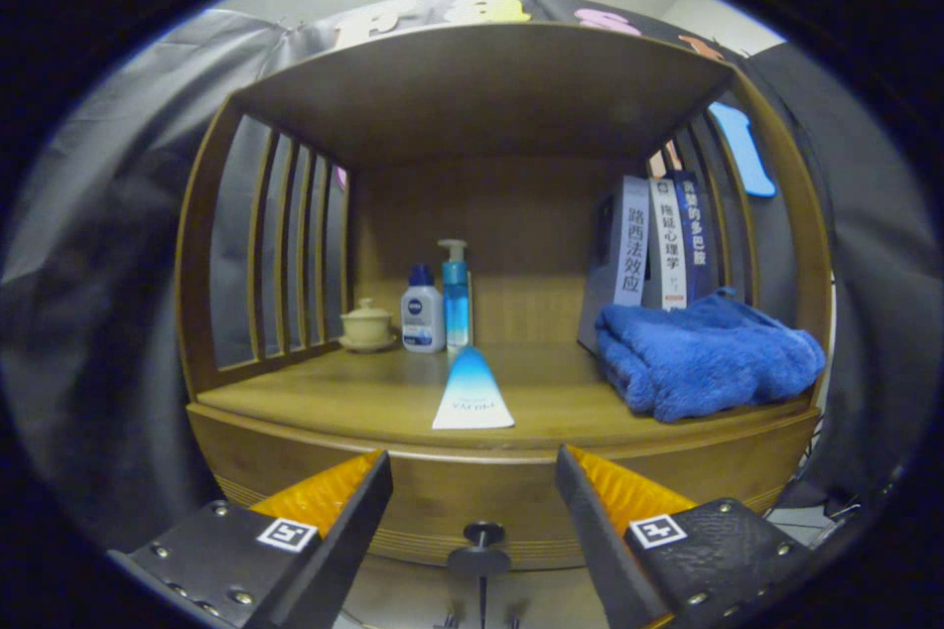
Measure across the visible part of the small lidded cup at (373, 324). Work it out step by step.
Real span ≈ 8.2 cm
Edges: (342, 324), (396, 324)
Span in pixels = 396 - 342 = 54 px
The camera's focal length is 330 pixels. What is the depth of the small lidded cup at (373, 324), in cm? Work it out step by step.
Distance = focal length · real span / span in pixels = 330 · 8.2 / 54 = 50.1 cm
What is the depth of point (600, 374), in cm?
30.8
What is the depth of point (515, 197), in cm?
50.5
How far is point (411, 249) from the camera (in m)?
0.537
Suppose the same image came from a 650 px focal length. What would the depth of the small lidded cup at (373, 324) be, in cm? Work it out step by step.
Distance = focal length · real span / span in pixels = 650 · 8.2 / 54 = 98.7 cm
